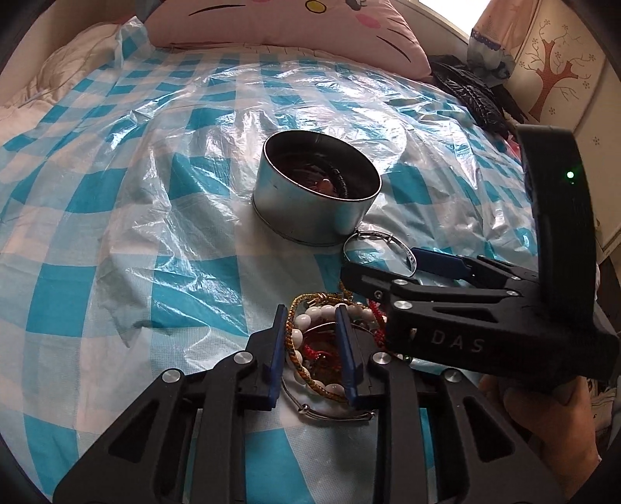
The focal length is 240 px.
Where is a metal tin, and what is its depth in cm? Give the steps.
Position in the image: (305, 216)
Edge pixels: (258, 168), (368, 209)
Span in pixels = sqrt((368 - 258)^2 + (209 - 168)^2) = 117 px
True span: about 8.4 cm
Distance = focal length * true span / span in pixels = 240 * 8.4 / 117 = 17.2 cm
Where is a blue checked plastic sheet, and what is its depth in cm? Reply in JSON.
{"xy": [141, 263], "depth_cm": 12.1}
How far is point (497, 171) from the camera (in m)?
0.409
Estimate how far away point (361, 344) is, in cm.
9.1
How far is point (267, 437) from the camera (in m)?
0.078
